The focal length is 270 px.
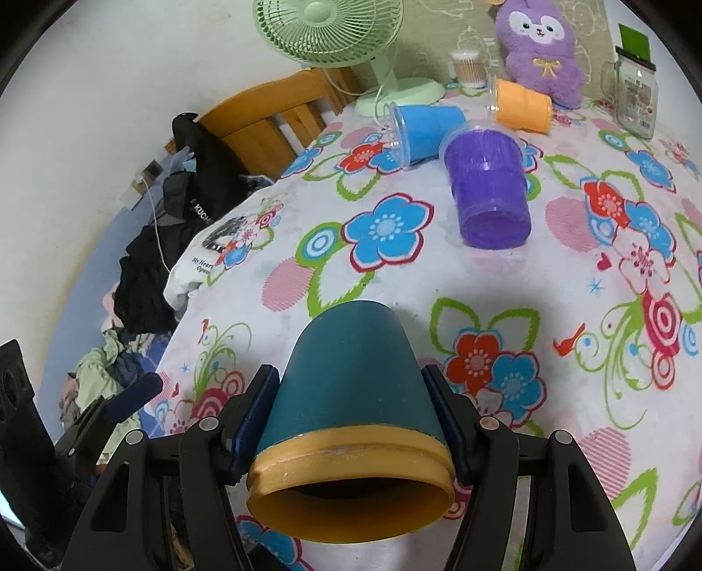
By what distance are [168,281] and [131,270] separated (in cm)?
49.4

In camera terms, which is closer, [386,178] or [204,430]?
[204,430]

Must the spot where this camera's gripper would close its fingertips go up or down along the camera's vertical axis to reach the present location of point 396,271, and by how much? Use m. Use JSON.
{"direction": "up", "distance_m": 0.060}

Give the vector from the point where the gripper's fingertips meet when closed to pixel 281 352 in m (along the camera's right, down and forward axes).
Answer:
(-0.058, 0.007, 0.088)

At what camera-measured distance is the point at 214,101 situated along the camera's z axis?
2.072ft

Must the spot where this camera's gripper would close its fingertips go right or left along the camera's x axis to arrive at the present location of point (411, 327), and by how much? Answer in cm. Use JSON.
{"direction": "right", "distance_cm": 4.2}

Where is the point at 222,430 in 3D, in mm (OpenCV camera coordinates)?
(-40, 41, 72)

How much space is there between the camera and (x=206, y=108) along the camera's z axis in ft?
2.186

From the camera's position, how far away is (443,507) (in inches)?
2.57

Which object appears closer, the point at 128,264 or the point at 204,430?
the point at 204,430

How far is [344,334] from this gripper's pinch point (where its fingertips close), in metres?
0.031

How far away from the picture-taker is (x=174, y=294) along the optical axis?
0.538m

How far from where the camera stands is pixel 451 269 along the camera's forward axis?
193 mm

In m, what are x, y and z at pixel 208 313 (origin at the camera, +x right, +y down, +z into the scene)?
(-0.163, 0.014, 0.285)

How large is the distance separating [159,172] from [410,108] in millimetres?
1264

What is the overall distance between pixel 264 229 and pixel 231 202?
0.641 meters

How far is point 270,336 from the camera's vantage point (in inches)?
9.04

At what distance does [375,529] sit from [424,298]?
0.152m

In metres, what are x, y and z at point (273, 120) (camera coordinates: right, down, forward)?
(-0.223, -0.537, 0.654)

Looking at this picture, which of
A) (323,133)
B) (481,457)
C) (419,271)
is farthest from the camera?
(323,133)

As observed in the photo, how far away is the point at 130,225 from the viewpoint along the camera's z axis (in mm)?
874

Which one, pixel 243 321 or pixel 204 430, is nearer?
pixel 204 430

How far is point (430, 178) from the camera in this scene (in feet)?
0.827

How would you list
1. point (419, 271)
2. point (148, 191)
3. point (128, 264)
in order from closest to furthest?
1. point (419, 271)
2. point (128, 264)
3. point (148, 191)

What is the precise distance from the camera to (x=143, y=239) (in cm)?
83.7

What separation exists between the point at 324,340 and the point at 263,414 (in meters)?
0.038

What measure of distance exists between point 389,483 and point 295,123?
0.787m
